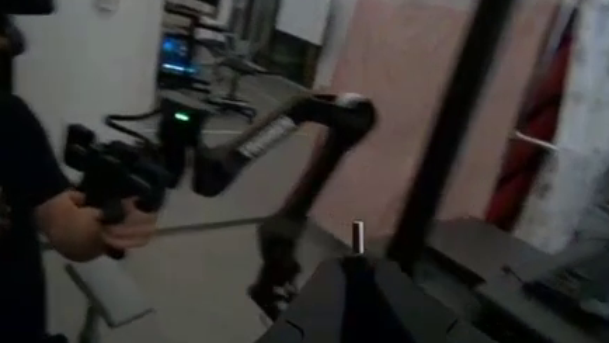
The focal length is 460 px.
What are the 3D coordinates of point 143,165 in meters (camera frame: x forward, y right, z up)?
(0.538, -0.187, 0.007)

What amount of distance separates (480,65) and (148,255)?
207.0cm

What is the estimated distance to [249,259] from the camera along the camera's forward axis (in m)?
2.404

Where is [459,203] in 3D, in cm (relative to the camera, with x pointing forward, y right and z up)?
(190.0, 65.5, -13.4)

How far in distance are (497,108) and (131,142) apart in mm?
1630

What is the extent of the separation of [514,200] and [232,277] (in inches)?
54.90

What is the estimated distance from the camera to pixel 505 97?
1820 mm

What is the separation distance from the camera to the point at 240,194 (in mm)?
3125

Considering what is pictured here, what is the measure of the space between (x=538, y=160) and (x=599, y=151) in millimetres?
500

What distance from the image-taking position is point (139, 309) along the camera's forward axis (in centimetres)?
87.2

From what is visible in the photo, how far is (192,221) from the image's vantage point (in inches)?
104.88

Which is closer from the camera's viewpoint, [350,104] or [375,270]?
[375,270]

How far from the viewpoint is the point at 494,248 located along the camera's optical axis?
1.100 metres

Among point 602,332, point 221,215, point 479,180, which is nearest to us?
point 602,332

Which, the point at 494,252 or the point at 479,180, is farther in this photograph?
the point at 479,180

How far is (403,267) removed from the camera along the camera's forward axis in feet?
1.746

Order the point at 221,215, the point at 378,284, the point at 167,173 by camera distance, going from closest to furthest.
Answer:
the point at 378,284, the point at 167,173, the point at 221,215

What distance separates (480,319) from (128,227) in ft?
2.292

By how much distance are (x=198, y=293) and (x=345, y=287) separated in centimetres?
210.2

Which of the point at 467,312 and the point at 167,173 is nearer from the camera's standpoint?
the point at 167,173

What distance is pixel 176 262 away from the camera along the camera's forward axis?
2.253m

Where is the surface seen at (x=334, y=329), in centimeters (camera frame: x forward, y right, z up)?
(6.9, 0.5, -2.4)

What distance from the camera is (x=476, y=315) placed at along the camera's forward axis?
35.38 inches
